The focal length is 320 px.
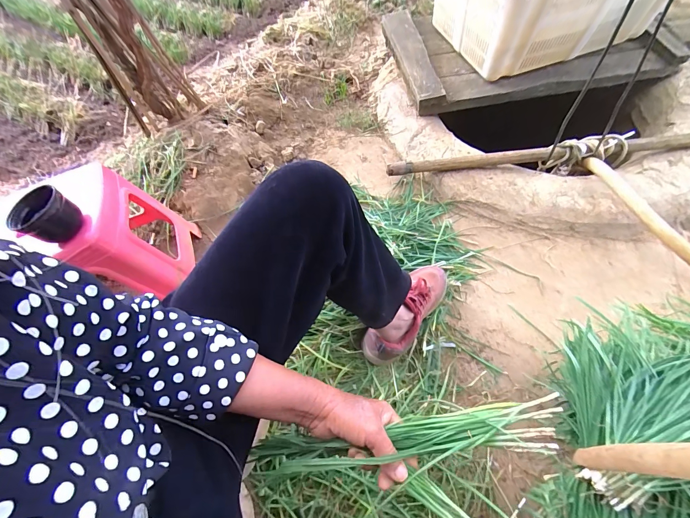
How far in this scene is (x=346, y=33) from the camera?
1370 millimetres

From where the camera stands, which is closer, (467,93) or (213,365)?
(213,365)

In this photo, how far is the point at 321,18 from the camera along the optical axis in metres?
1.359

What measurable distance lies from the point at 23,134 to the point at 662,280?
2.550 meters

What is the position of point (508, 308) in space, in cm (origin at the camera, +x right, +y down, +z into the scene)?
(39.7, 12.0, 77.8)

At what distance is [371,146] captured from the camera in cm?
104.1

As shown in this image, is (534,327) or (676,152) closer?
(534,327)

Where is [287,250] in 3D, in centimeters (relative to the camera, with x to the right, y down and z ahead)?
(-6.5, -1.0, 36.3)

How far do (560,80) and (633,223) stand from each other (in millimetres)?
518

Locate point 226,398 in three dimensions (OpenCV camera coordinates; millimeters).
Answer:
(-123, 144, 331)

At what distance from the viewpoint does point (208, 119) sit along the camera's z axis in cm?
102.0

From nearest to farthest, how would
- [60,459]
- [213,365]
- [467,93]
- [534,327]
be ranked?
1. [60,459]
2. [213,365]
3. [534,327]
4. [467,93]

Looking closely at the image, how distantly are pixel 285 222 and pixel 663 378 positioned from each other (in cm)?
58.3

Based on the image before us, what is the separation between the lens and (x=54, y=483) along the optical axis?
0.180m

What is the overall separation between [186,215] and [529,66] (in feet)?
3.803

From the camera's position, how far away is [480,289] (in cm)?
80.0

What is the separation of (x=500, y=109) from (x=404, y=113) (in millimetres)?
325

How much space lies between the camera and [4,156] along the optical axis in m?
1.448

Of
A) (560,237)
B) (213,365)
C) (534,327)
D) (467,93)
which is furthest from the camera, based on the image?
(467,93)

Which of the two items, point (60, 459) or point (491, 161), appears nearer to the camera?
point (60, 459)

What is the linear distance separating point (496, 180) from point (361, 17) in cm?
101.3

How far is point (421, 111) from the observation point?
1044mm

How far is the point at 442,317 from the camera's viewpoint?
76.3 centimetres
